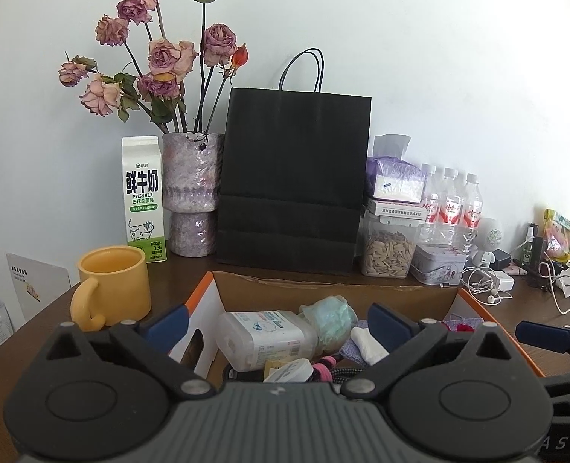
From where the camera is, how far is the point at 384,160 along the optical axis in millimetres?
437

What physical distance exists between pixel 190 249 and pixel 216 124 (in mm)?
257

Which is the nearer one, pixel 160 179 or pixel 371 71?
pixel 160 179

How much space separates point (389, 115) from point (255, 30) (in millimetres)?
347

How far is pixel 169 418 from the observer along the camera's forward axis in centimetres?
4.5

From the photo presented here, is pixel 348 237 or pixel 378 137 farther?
pixel 378 137

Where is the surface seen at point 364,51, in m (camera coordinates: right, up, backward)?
(0.174, 0.390, -0.502)

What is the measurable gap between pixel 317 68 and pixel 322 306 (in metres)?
0.476

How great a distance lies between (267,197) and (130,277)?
0.276 m

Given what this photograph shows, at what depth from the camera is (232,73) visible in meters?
0.339

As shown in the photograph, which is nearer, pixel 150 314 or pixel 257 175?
pixel 150 314

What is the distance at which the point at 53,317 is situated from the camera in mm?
274

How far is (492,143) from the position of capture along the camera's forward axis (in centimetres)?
53.2

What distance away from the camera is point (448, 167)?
539 millimetres

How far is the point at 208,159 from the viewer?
1.577 feet

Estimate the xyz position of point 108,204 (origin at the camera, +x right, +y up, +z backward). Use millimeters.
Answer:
(-453, 72, -622)

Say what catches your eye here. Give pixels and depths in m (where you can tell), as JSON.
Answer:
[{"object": "black paper bag", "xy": [292, 180], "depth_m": 0.484}, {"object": "seed jar", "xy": [388, 254], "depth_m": 0.496}, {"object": "milk carton", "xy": [143, 199], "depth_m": 0.447}, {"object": "open cardboard box", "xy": [318, 290], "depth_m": 0.321}, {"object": "clear plastic container", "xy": [262, 338]}, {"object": "yellow mug", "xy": [111, 286], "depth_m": 0.276}]

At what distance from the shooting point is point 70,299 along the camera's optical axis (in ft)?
1.060
